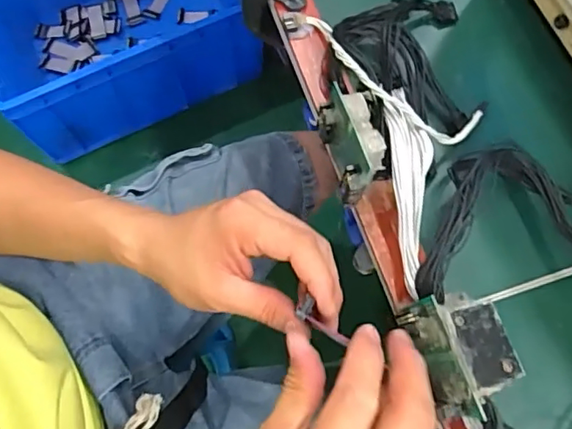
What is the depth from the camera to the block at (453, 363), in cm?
30.5
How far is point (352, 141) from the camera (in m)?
0.347
